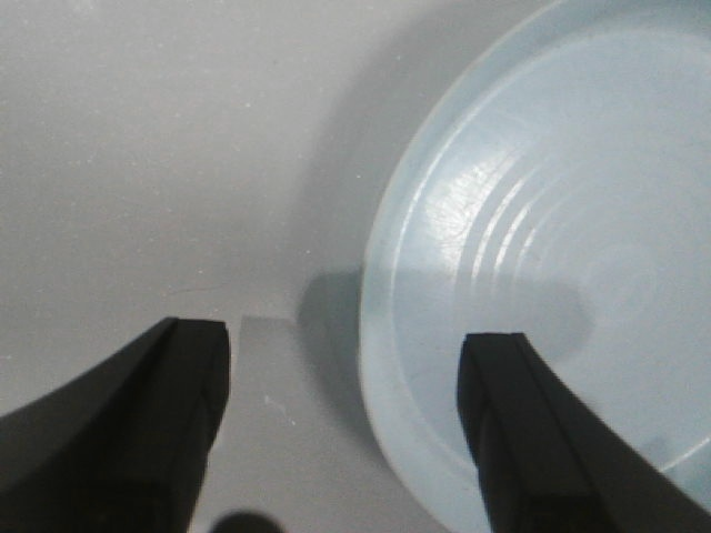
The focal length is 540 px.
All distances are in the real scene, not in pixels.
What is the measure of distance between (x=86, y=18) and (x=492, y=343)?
121 mm

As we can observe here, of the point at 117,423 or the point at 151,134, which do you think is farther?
the point at 151,134

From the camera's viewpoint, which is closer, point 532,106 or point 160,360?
point 160,360

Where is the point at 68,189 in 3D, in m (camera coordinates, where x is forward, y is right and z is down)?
(0.141, -0.074, -0.013)

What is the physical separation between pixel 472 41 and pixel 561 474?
12.0 cm

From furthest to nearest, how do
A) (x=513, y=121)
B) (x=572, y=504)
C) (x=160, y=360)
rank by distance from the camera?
1. (x=513, y=121)
2. (x=160, y=360)
3. (x=572, y=504)

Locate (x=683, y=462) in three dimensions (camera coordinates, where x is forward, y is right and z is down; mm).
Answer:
(212, 126, 85)

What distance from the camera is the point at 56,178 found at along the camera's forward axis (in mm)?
139

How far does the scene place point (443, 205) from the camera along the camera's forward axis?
0.539ft

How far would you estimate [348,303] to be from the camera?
0.544 ft

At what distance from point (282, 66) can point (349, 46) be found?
19mm

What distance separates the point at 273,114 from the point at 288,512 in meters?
0.126

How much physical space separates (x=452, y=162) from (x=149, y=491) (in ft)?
0.396

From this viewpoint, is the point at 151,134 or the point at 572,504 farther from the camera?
the point at 151,134

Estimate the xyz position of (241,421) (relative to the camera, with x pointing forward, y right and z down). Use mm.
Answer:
(167, -35, 55)

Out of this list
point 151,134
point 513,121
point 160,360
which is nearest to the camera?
point 160,360

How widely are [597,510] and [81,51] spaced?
142mm

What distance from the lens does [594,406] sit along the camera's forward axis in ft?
0.642

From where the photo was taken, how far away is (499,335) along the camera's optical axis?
0.111m

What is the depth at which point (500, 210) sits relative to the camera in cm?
16.9

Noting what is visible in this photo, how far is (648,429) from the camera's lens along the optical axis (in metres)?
0.204

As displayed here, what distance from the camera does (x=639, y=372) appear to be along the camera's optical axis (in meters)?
0.197

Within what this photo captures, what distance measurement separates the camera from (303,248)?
0.158 metres
